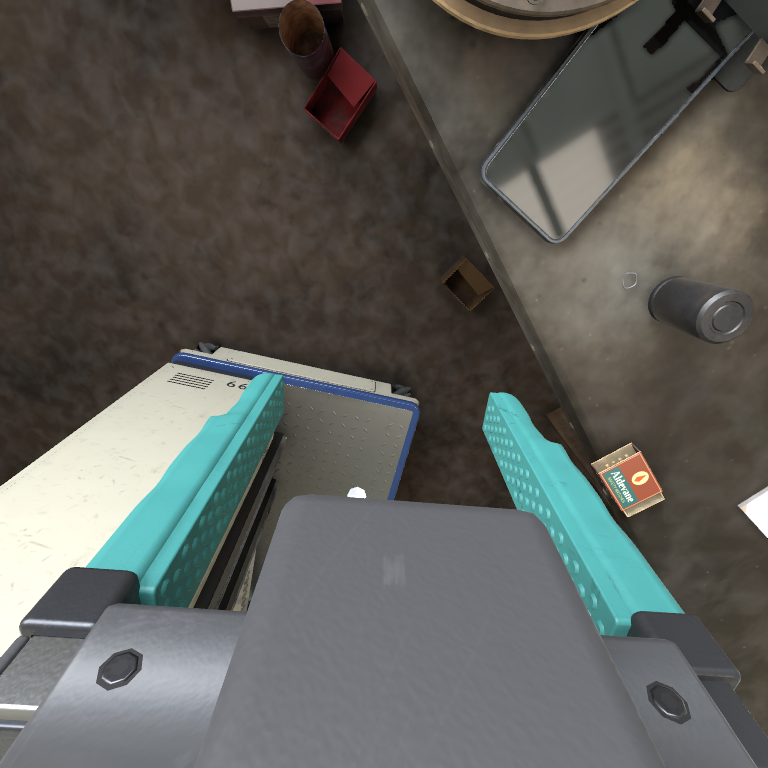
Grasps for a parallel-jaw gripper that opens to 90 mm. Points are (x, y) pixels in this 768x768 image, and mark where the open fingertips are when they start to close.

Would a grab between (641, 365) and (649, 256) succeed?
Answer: No

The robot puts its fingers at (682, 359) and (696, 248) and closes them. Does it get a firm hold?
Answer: Yes

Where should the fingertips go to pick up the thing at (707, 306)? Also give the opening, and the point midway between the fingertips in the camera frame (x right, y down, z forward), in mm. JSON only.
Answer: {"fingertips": [[669, 343], [717, 265]], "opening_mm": 57, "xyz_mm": [214, -54, 290]}

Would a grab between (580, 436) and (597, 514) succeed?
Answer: No

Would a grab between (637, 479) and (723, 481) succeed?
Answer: No

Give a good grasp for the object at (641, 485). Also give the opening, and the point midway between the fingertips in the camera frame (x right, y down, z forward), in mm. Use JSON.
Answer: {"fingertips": [[595, 494], [659, 462]], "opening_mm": 61, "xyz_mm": [217, 85, 374]}

